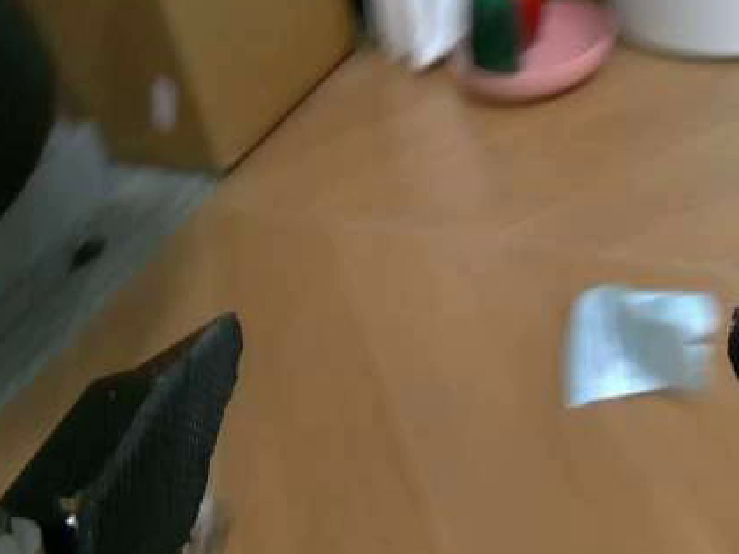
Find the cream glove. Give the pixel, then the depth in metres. no cream glove visible
